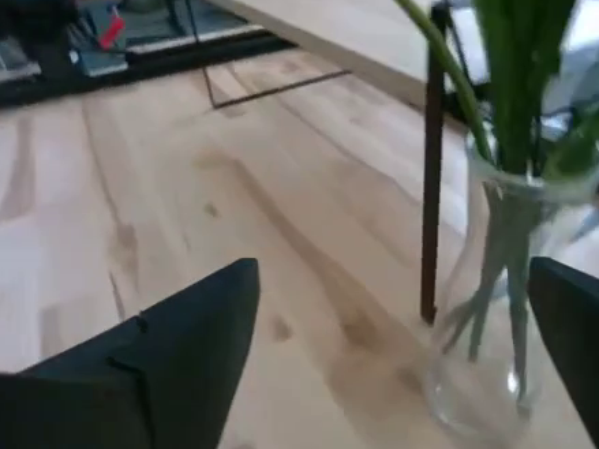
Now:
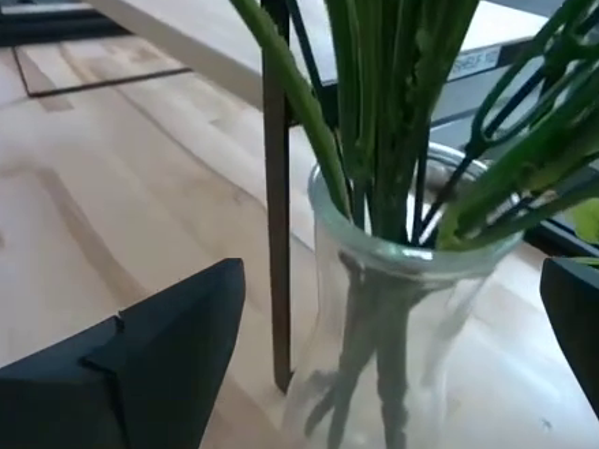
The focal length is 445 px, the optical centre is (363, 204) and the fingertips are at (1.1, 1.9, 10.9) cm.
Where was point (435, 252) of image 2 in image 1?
[546, 182]
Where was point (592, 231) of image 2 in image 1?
out of view
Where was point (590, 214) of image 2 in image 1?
out of view
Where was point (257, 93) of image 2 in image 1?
[407, 86]
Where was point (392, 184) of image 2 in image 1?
[520, 142]
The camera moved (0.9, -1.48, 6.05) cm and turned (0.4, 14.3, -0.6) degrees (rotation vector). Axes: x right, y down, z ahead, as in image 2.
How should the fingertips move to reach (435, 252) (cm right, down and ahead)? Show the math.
In image 1: (546, 182)
Lens distortion: small
Corrected for the turn = (546, 182) rotated by (-0.4, -14.3, 0.6) degrees = (426, 188)
Parallax in y = 188 − 252 = -64 px
Pixels from centre = 188 − 204 = -16 px
Depth = (focal length × move down − pixels from centre × move ahead) ÷ parallax = (445 × (-1.48) − (-16) × 6.05) ÷ (-64) = (-658.6 − (-96.8)) ÷ (-64) = -561.8 ÷ (-64) = 8.8 cm
Right of the camera = (x − centre x) × depth ÷ focal length = (435 − 363) × 8.8 ÷ 445 = 1.4 cm
Down from the camera = (y − centre y) × depth ÷ focal length = (252 − 204) × 8.8 ÷ 445 = 0.9 cm
From the fingertips = (right, down, depth) − fingertips = (1.4, 0.9, 8.8) − (1.1, 1.9, 10.9) = (0.3, -1.0, -2.1) cm
Would the fingertips close on that exact spot? maybe
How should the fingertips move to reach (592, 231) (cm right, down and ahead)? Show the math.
In image 1: out of view, so can't triangulate
Depth by eye ≈ 17.2 cm
Right of the camera ≈ 9.0 cm
Down from the camera ≈ 1.0 cm
From the fingertips = (right, down, depth) − fingertips = (9.0, 1.0, 17.2) − (1.1, 1.9, 10.9) = (7.9, -0.9, 6.3) cm
Would the fingertips close on that exact spot? no
